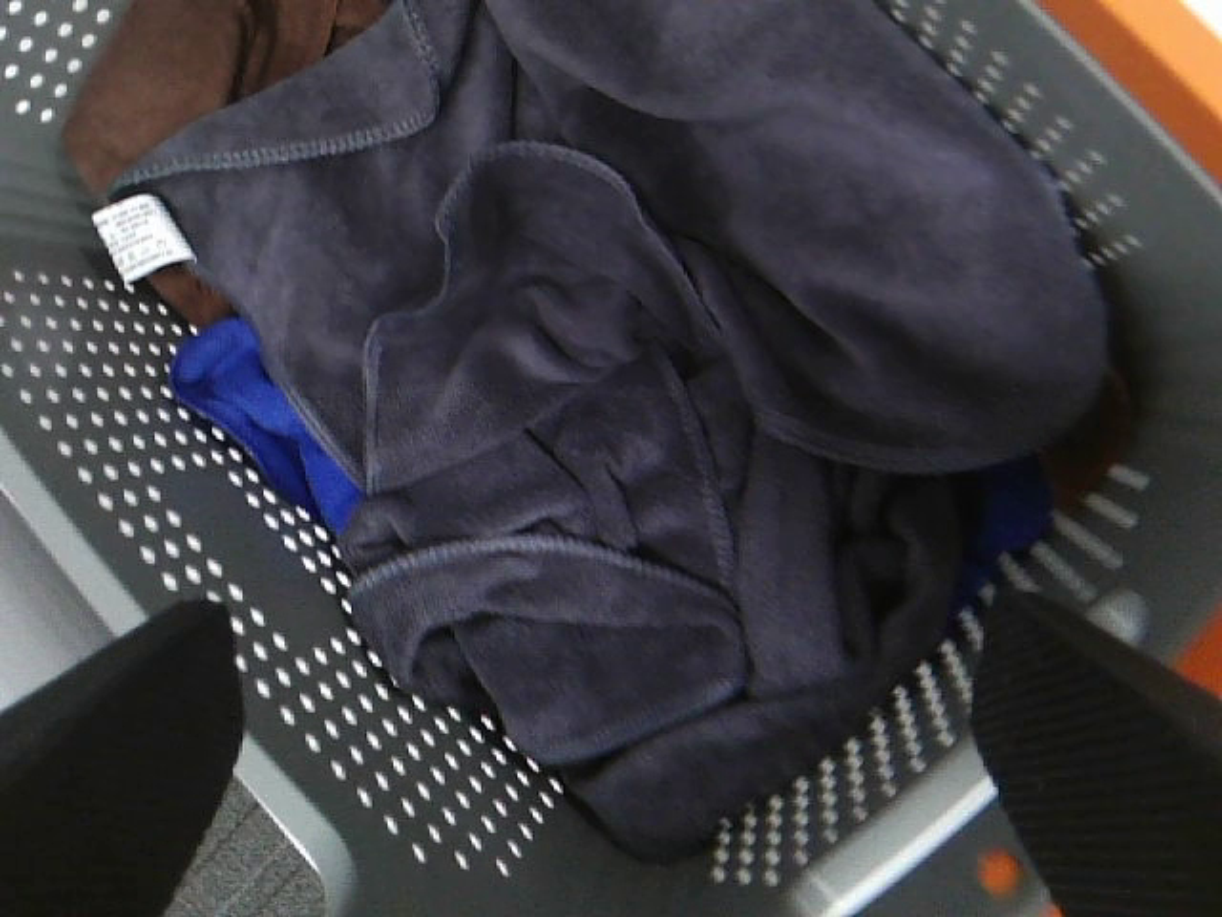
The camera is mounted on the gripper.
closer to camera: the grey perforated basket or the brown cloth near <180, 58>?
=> grey perforated basket
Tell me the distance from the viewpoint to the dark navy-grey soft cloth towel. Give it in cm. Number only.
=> 32.6
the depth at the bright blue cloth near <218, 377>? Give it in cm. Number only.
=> 34.7
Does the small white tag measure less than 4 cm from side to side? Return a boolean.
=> True
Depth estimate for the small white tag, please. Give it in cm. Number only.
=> 34.4
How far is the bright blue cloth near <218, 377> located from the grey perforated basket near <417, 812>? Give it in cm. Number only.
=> 17.3
